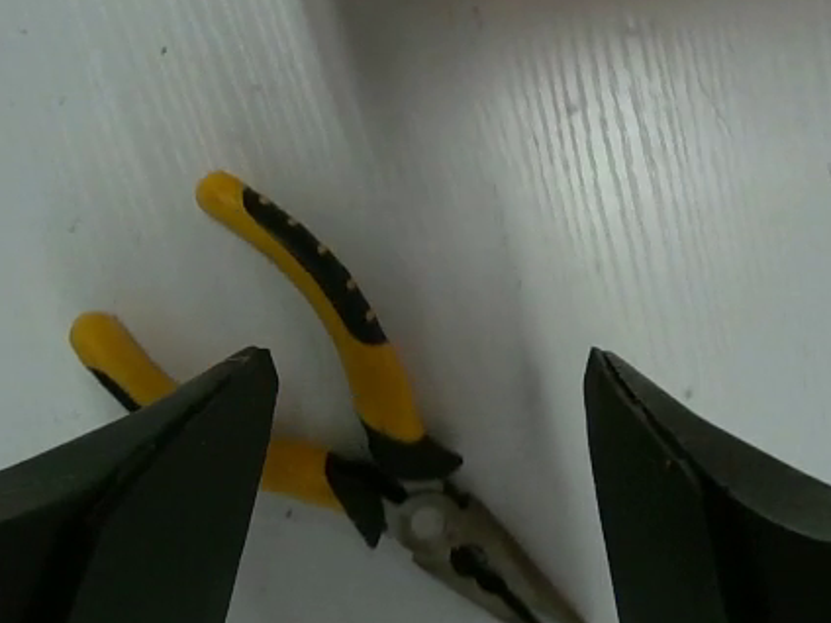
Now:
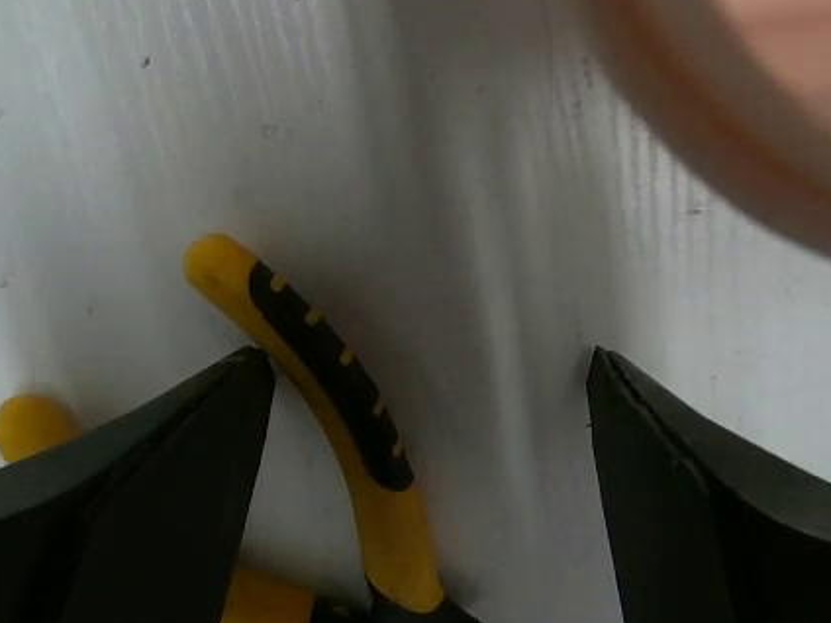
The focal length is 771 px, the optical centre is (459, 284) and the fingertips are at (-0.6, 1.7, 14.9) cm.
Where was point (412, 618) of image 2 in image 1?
[401, 446]
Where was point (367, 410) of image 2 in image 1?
[342, 286]
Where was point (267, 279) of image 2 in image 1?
[256, 197]
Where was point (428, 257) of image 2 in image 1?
[379, 166]
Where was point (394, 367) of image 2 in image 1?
[361, 253]
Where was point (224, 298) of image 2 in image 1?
[227, 208]
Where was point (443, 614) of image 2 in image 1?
[426, 446]
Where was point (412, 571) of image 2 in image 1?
[396, 410]
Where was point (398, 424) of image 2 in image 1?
[368, 296]
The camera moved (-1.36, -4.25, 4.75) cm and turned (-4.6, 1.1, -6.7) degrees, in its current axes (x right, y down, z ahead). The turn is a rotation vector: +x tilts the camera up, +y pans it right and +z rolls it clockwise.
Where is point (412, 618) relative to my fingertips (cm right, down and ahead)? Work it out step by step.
Match in image 1: (401, 446)
Lens distortion: small
Corrected for the turn = (401, 446) rotated by (4.6, -1.1, 6.7) degrees = (372, 374)
Disparity in y = 374 - 618 = -244 px
Pixels from centre = 374 - 284 = 90 px
Depth = (focal length * move down - pixels from centre * move ahead) / disparity = (771 * (-4.25) - 90 * 4.75) / (-244) = (-3276.75 - 427.5) / (-244) = -3704.25 / (-244) = 15.2 cm
Right of the camera = (x - centre x) * depth / focal length = (412 - 459) * 15.2 / 771 = -0.9 cm
Down from the camera = (y - centre y) * depth / focal length = (618 - 284) * 15.2 / 771 = 6.6 cm
Offset = (right, down, depth) - fingertips = (-0.9, 6.6, 15.2) - (-0.6, 1.7, 14.9) = (-0.3, 4.9, 0.3) cm
Would closing now pinch that exact spot? no
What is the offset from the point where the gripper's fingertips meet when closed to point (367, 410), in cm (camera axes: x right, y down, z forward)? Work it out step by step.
Match in image 1: (342, 286)
Lens distortion: small
Corrected for the turn = (342, 286) rotated by (4.6, -1.1, 6.7) degrees = (331, 209)
Disparity in y = 209 - 410 = -201 px
Pixels from centre = 209 - 284 = -75 px
Depth = (focal length * move down - pixels from centre * move ahead) / disparity = (771 * (-4.25) - (-75) * 4.75) / (-201) = (-3276.75 - (-356.25)) / (-201) = -2920.5 / (-201) = 14.5 cm
Right of the camera = (x - centre x) * depth / focal length = (367 - 459) * 14.5 / 771 = -1.7 cm
Down from the camera = (y - centre y) * depth / focal length = (410 - 284) * 14.5 / 771 = 2.4 cm
Offset = (right, down, depth) - fingertips = (-1.7, 2.4, 14.5) - (-0.6, 1.7, 14.9) = (-1.1, 0.7, -0.4) cm
Would closing now pinch that exact spot? yes
